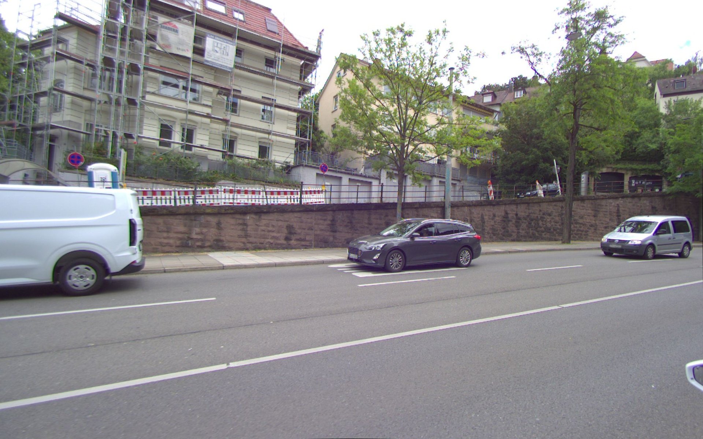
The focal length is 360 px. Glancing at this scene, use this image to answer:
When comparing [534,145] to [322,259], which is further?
[534,145]

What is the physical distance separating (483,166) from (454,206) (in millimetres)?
21015

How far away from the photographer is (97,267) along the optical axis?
6.74 meters

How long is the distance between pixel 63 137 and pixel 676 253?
3302 centimetres

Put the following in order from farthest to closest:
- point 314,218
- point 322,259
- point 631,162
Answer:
point 631,162 > point 314,218 > point 322,259

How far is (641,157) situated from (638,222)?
101 feet

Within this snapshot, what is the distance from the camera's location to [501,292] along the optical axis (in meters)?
7.47

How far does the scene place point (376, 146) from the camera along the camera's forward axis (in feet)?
60.4

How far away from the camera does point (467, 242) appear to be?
11922 millimetres

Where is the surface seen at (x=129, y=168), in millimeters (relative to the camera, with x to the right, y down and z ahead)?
(-12883, -2968, 20650)

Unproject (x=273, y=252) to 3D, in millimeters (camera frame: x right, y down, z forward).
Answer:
(-2786, 1031, 12496)

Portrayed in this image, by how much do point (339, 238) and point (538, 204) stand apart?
49.3ft

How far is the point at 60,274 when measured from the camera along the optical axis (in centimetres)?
650

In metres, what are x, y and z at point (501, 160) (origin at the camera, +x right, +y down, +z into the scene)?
(14.01, -5.64, 34.22)

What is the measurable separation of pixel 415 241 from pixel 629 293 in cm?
516

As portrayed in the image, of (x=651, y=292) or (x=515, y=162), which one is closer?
(x=651, y=292)

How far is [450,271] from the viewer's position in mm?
10011

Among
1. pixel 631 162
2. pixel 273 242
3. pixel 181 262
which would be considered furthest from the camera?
pixel 631 162

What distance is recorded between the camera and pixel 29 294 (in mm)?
6418

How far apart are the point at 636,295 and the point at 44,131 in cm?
2841

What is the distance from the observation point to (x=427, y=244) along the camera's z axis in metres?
10.8

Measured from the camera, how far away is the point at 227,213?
14.4 metres

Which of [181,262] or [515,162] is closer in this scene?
[181,262]
